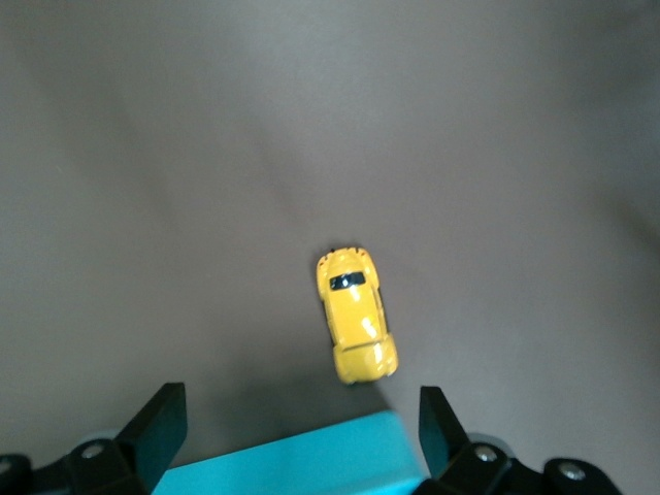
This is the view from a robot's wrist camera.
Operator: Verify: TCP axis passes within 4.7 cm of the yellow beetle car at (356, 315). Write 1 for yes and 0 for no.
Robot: 1
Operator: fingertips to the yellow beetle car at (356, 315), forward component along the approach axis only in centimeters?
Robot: Approximately 12.7 cm
